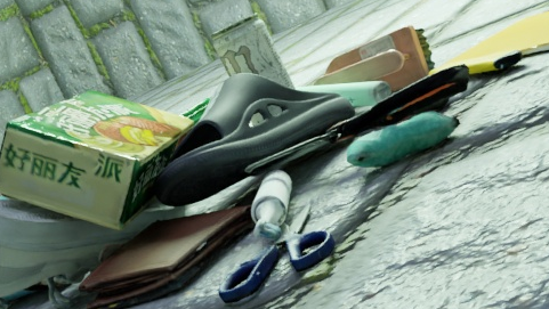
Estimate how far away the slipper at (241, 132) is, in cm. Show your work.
Opposite edges: (156, 199), (339, 95)
True span across the line of sight ≈ 19.4 cm
Span in the image = sqrt((339 - 156)^2 + (199 - 95)^2) = 210 px
Focal length ≈ 1050 px
Distance from the camera = focal length * true span / span in the image = 1050 * 19.4 / 210 = 97.0 cm
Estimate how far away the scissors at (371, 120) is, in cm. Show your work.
Opposite edges: (246, 167), (468, 78)
True span across the line of sight ≈ 20.3 cm
Span in the image = sqrt((468 - 246)^2 + (167 - 78)^2) = 239 px
Distance from the camera = focal length * true span / span in the image = 1050 * 20.3 / 239 = 89.2 cm
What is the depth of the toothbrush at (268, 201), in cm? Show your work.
Opposite edges: (278, 170), (265, 238)
True span across the line of sight ≈ 5.2 cm
Span in the image = sqrt((278 - 265)^2 + (238 - 170)^2) = 69 px
Distance from the camera = focal length * true span / span in the image = 1050 * 5.2 / 69 = 79.1 cm
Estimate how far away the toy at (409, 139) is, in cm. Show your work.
Opposite edges: (347, 160), (457, 120)
True span across the line of sight ≈ 9.4 cm
Span in the image = sqrt((457 - 347)^2 + (160 - 120)^2) = 117 px
Distance from the camera = focal length * true span / span in the image = 1050 * 9.4 / 117 = 84.4 cm
